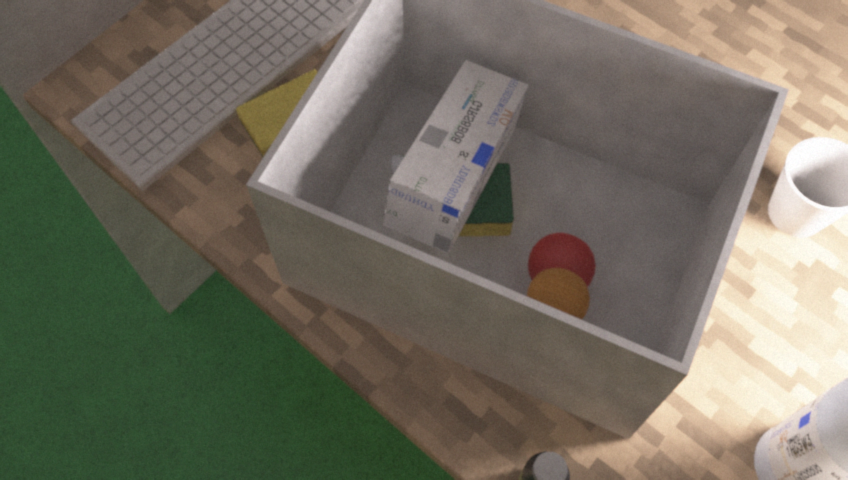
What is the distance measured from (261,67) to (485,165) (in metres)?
0.354

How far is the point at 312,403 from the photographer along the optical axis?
5.402 feet

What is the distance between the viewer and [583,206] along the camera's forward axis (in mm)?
1005

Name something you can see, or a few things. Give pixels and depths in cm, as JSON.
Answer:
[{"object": "box", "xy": [453, 156], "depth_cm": 86.4}, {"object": "cup", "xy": [816, 182], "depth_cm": 99.2}]

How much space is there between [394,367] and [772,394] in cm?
39.2

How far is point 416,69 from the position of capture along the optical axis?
1.040 meters

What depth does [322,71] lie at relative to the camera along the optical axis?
2.691 ft

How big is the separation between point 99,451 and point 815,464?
4.167 ft

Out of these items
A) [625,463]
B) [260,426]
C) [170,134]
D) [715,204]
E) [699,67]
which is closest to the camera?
[699,67]

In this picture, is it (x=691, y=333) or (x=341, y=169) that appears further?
(x=341, y=169)

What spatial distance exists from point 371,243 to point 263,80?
0.396 metres

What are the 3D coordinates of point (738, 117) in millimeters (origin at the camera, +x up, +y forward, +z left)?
(120, 864, -307)

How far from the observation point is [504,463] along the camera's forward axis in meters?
0.883

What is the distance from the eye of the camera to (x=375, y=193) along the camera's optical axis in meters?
1.012

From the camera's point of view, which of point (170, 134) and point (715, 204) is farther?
point (170, 134)

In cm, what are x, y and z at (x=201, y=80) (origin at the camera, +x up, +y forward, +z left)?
(19.2, 106.3, 26.7)

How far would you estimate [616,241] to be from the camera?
986 millimetres

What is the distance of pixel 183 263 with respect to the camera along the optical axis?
1.642 meters
